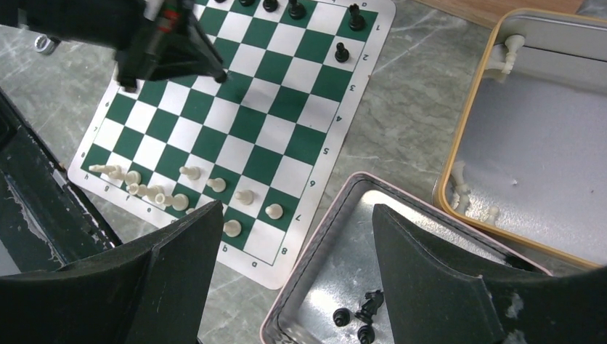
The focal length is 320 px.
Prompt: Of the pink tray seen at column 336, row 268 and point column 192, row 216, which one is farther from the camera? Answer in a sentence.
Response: Of the pair point column 192, row 216 and the pink tray seen at column 336, row 268, the one farther out is the pink tray seen at column 336, row 268.

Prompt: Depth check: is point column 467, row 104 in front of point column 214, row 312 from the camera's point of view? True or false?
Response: True.

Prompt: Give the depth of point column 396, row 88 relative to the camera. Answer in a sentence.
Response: From the lens, point column 396, row 88 is about 326 millimetres away.

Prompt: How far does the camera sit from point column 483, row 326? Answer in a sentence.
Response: The z-distance from the camera to point column 483, row 326 is 56 millimetres.

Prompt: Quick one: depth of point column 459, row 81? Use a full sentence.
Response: The distance from the camera to point column 459, row 81 comes out to 310 millimetres.

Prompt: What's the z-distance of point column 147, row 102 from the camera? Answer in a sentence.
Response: As far as I can tell, point column 147, row 102 is 407 millimetres from the camera.

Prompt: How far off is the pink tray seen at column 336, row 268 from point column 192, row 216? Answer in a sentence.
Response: Between point column 192, row 216 and the pink tray seen at column 336, row 268, the distance is 213 millimetres.

